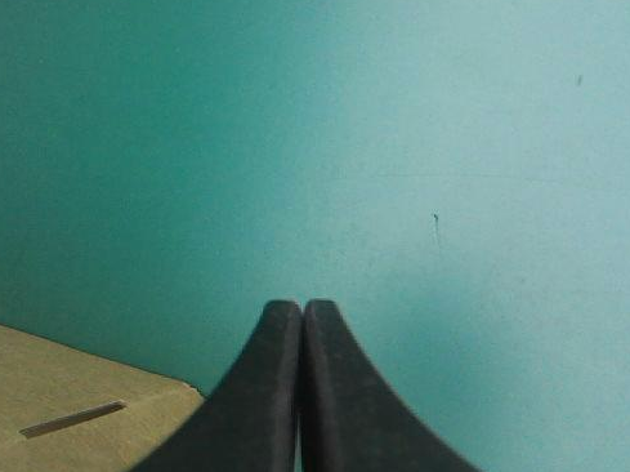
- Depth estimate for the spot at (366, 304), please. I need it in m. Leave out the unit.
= 0.293
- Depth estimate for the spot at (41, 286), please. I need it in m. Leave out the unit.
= 0.322
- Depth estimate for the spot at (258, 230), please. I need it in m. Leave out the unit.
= 0.306
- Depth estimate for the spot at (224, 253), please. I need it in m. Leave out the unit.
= 0.308
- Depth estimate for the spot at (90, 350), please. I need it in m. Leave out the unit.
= 0.314
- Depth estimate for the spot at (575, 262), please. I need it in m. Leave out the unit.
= 0.279
